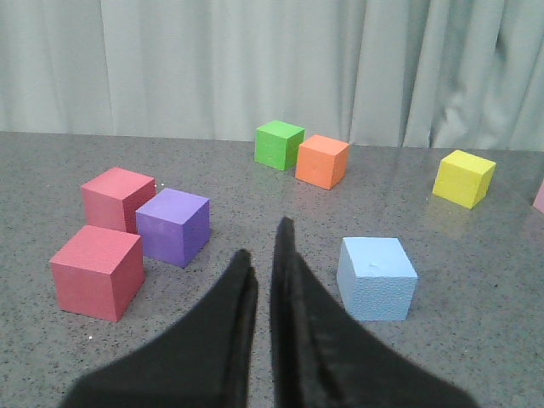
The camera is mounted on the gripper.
Looking from the camera, how much further away is the spot at (x=66, y=53) than the spot at (x=93, y=242)?
(A) 5.7 inches (B) 26.0 inches (C) 12.2 inches
-> (C)
how far away is the spot at (x=478, y=325) from the camera in this shot
(A) 24.6 inches (B) 35.7 inches (C) 11.7 inches (D) 16.9 inches
-> (D)
Quick one: depth of the spot at (x=375, y=257)?
(A) 16.5 inches (B) 8.1 inches (C) 68.3 inches (D) 33.6 inches
-> (A)
Who's closer to the camera, the spot at (x=252, y=202) or the spot at (x=83, y=150)?
(A) the spot at (x=83, y=150) (B) the spot at (x=252, y=202)
-> (B)
